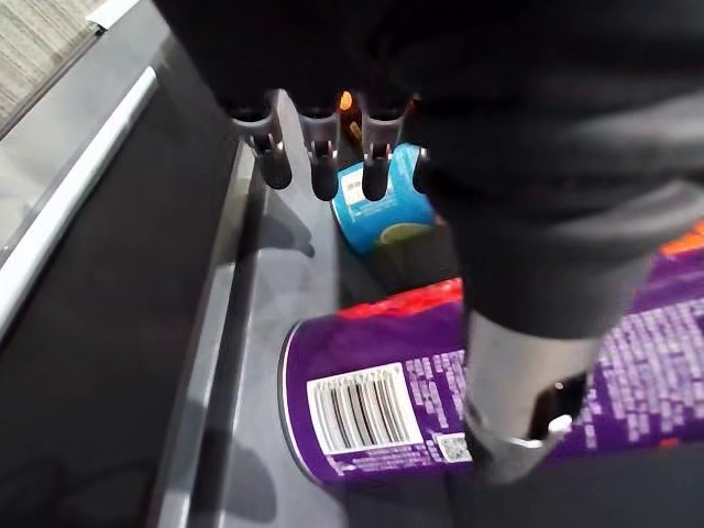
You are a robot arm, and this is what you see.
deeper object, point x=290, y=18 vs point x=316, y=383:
Point x=316, y=383.
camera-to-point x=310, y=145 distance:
152 millimeters.
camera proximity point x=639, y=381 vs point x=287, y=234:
Point x=639, y=381.
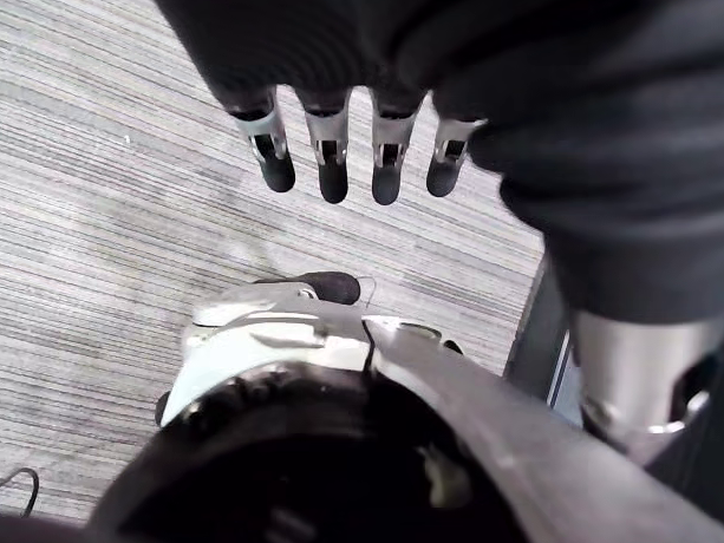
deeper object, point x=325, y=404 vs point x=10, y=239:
Point x=10, y=239.
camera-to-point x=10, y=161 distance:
484 millimeters.
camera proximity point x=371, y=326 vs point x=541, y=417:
Point x=541, y=417.
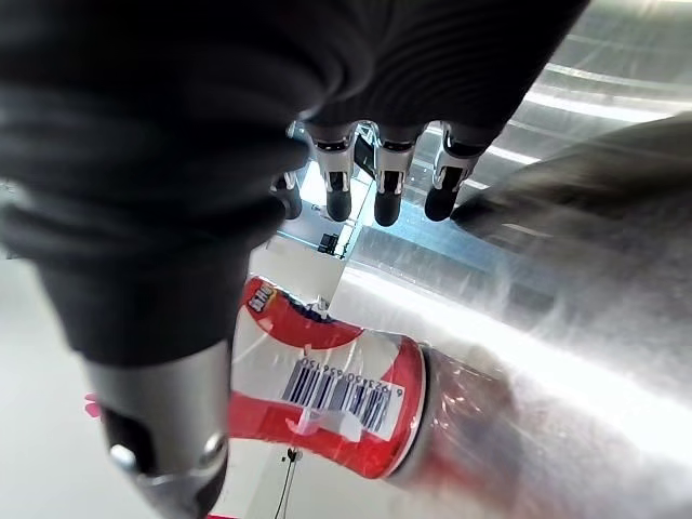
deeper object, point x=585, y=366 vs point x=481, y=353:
Point x=481, y=353.
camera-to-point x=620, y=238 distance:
116 millimeters.
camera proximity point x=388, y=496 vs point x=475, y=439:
Point x=475, y=439.
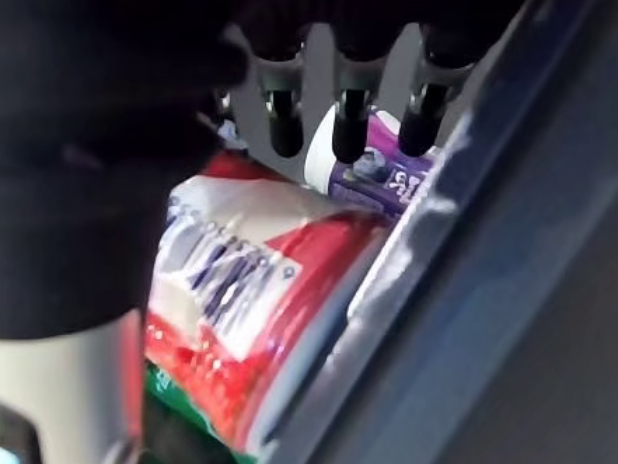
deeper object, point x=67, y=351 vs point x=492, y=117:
Point x=492, y=117.
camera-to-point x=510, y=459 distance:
96 millimeters.
